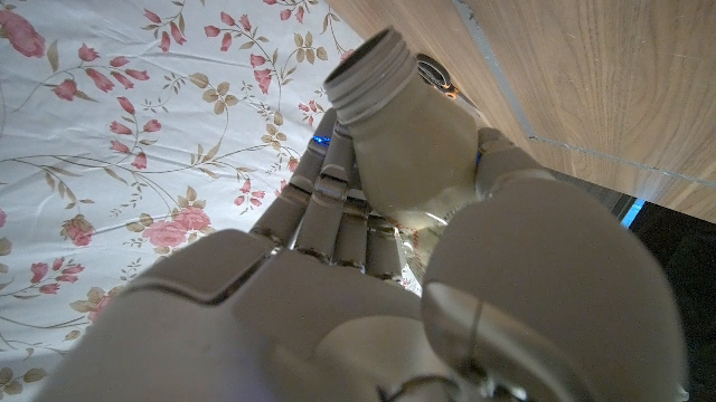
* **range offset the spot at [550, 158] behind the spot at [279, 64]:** 0.152 meters
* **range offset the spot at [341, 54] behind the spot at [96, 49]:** 0.175 meters
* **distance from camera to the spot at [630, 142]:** 0.375 meters
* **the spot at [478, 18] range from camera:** 0.294 meters
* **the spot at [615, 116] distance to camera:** 0.335 meters
